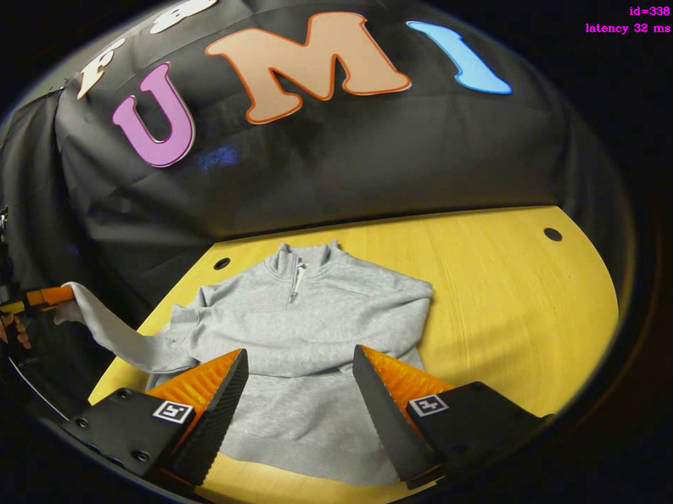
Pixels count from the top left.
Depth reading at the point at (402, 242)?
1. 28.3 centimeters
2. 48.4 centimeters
2. 48.4 centimeters
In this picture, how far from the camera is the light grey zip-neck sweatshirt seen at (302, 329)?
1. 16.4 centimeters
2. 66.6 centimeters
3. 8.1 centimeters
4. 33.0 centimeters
4. 33.0 centimeters
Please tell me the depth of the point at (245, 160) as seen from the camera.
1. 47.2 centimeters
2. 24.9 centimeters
1. 47.2 centimeters
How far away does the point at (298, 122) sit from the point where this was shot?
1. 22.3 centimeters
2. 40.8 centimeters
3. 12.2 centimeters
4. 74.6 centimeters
2. 40.8 centimeters
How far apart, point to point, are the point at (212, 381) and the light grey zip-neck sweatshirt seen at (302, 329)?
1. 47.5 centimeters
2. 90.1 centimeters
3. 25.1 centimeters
3. 25.1 centimeters
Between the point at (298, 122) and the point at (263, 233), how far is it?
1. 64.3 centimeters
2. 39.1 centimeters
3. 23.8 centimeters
2. 39.1 centimeters
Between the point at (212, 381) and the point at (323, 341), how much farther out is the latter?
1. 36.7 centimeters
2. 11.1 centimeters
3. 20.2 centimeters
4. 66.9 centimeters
3. 20.2 centimeters
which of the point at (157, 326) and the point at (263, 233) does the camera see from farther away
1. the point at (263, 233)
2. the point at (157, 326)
1. the point at (263, 233)
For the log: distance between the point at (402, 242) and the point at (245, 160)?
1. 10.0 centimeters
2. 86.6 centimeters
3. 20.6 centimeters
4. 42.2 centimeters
4. 42.2 centimeters
